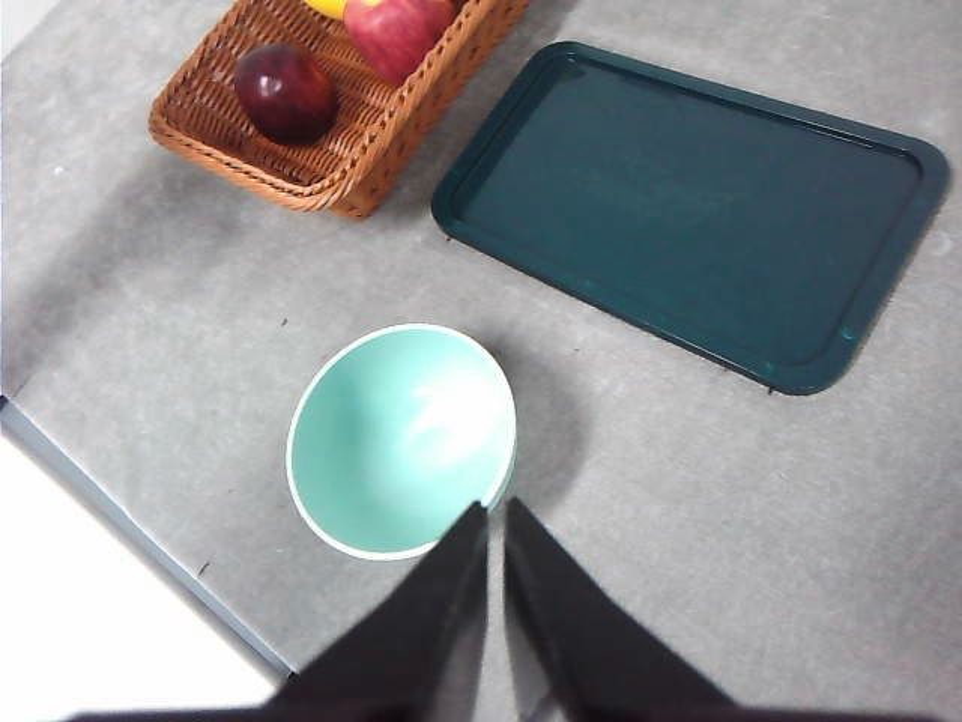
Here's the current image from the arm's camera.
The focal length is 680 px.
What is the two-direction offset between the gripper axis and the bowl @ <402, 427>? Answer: 2.1 inches left, then 4.2 inches down
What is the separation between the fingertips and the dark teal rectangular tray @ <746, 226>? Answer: 12.4 inches
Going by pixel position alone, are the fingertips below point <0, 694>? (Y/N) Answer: N
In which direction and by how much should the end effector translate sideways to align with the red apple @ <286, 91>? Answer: 5.4 inches left
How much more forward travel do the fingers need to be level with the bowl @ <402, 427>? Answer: 9.8 inches
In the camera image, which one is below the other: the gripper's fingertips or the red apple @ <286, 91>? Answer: the gripper's fingertips
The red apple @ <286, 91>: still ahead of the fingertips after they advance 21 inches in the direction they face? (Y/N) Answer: N
